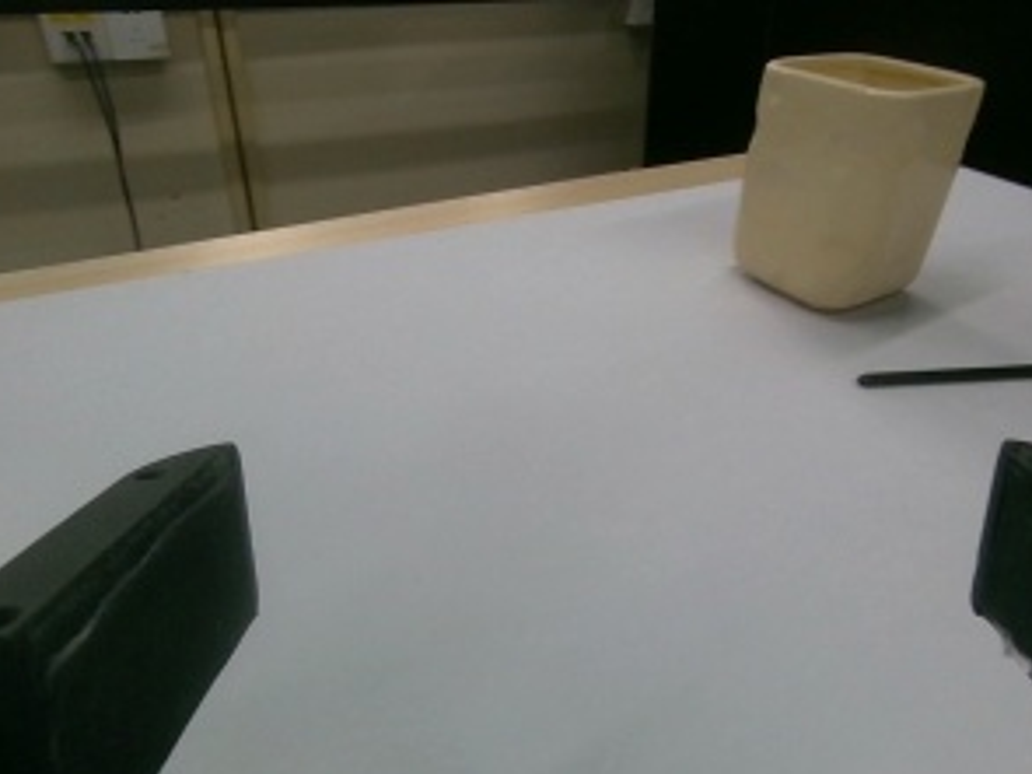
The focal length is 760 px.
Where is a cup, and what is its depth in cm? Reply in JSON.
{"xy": [862, 113], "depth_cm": 33.4}
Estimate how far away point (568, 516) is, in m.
0.258
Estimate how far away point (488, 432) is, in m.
0.296
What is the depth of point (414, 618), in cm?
21.9
